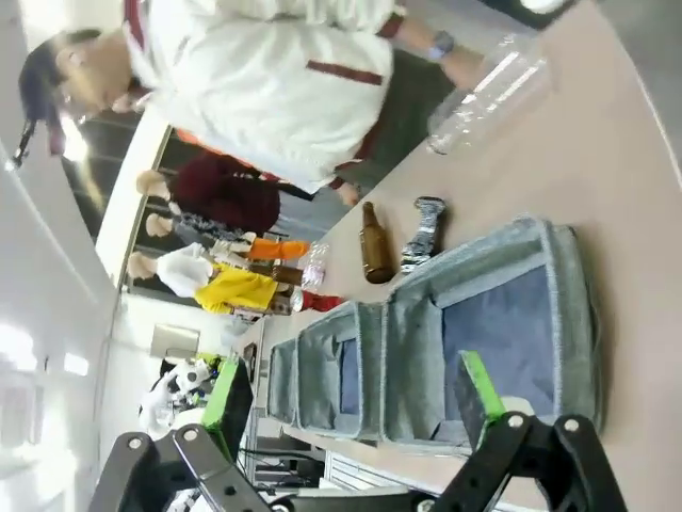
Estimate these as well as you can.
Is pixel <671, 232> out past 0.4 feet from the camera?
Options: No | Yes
Yes
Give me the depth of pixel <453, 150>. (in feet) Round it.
2 feet
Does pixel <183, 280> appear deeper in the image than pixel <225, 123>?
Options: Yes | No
Yes
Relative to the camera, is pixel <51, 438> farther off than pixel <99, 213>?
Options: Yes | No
No
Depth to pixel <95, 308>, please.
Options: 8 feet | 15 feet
15 feet
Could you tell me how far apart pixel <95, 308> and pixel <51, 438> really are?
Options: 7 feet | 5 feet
7 feet
